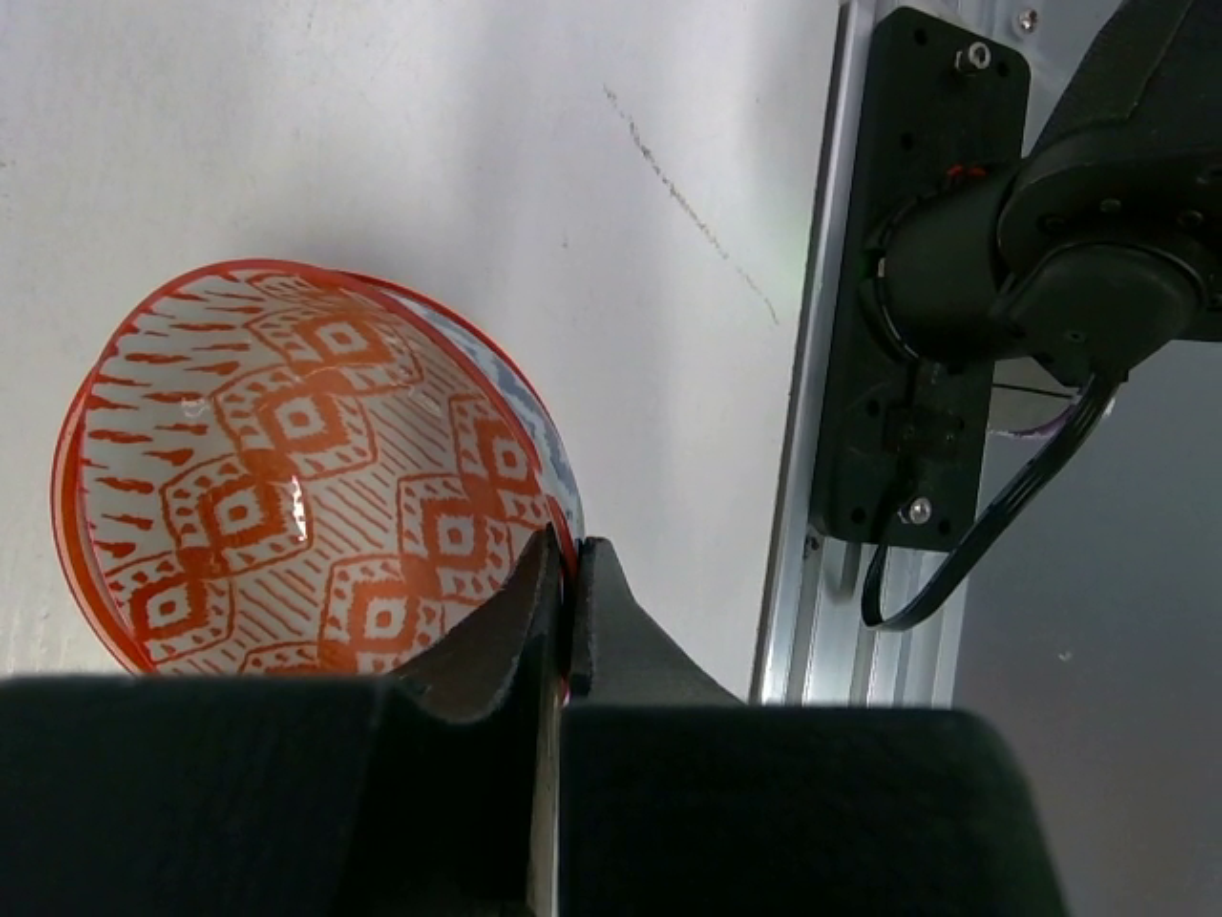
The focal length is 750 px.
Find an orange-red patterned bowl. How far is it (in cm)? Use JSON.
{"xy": [308, 467], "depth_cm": 18.7}
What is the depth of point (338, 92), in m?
0.22
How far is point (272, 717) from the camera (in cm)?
3.2
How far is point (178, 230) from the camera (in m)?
0.21
